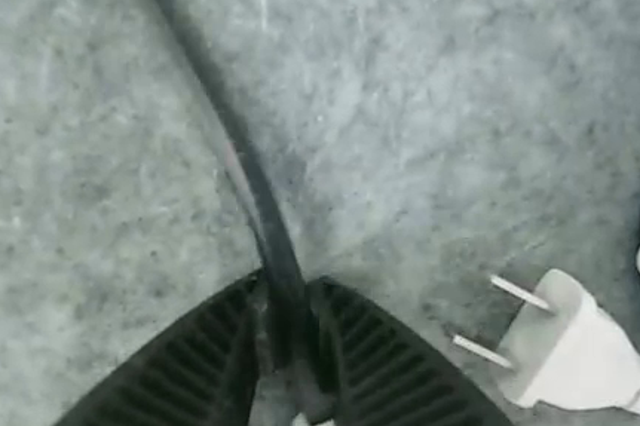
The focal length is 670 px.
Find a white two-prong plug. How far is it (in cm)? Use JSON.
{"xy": [565, 355], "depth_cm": 13.1}
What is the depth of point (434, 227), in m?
0.122
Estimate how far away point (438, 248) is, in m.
0.124
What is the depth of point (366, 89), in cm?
11.2
